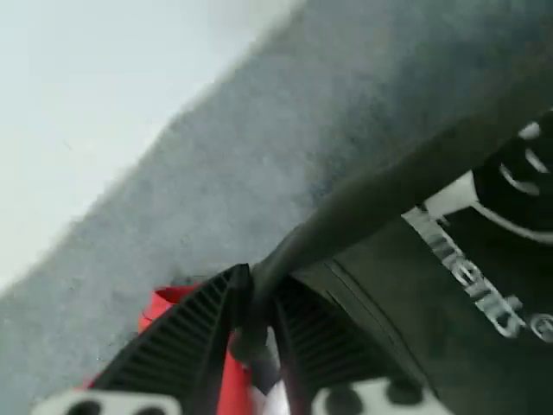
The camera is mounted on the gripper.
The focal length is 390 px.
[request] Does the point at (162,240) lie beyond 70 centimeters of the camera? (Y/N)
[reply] N
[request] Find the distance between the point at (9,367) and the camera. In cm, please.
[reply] I'd say 40.7 centimeters.
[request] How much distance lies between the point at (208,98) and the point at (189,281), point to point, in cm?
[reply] Roughly 15.1 centimeters in a straight line.
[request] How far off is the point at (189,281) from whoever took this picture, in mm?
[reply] Close to 309 millimeters.
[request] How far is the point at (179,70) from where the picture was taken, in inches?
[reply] Somewhere near 12.1 inches.
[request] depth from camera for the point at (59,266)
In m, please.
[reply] About 0.389 meters.
